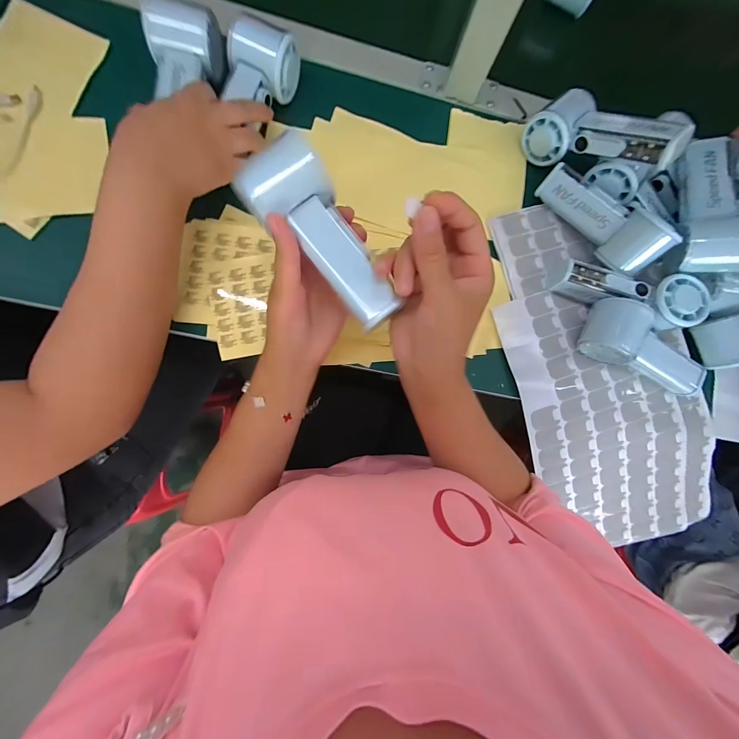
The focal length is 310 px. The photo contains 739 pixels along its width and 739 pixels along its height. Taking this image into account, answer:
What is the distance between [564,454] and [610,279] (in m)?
0.21

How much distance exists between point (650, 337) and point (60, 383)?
556 mm

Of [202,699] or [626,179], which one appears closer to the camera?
[202,699]

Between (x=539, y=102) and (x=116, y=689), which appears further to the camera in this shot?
(x=539, y=102)

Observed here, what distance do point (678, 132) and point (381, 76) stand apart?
37.0cm

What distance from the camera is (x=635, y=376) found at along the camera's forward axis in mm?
387

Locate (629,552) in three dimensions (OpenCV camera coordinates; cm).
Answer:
(52.3, 36.9, 63.3)

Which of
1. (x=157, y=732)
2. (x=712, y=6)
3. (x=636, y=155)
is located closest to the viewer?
(x=157, y=732)

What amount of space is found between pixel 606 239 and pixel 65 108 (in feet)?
2.03

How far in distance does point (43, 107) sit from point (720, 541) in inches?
44.08

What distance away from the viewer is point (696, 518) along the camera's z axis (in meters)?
0.43

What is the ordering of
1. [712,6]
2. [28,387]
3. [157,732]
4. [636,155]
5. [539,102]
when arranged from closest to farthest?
[157,732] < [28,387] < [636,155] < [539,102] < [712,6]

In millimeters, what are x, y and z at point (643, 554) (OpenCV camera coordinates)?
(537, 362, 616)

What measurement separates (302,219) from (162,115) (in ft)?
0.56

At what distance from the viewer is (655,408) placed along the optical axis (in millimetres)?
386

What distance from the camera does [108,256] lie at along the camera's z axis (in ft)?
0.82

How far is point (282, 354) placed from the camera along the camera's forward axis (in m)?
0.26

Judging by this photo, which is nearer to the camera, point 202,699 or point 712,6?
point 202,699

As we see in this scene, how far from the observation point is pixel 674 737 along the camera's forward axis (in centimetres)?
13.5

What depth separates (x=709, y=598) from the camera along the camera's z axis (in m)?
0.50

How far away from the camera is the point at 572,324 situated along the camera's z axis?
38.1 centimetres

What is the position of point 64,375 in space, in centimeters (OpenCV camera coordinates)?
(-23.6, 0.5, 24.3)

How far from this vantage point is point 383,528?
23.0 cm
